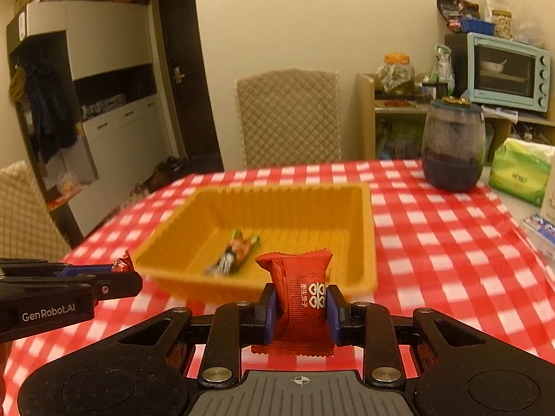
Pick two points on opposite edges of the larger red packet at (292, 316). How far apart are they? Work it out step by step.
Actual size ≈ 4.9 cm
Endpoints: (292, 255), (292, 354)
Size in the image = 354 - 255 = 99 px
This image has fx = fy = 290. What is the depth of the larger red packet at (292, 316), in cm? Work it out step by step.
Depth = focal length * actual size / size in the image = 290 * 4.9 / 99 = 14.4 cm
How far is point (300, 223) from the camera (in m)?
0.430
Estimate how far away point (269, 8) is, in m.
1.075
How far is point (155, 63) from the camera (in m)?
2.489
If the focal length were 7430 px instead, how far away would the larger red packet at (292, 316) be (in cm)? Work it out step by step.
Depth = focal length * actual size / size in the image = 7430 * 4.9 / 99 = 367.7 cm
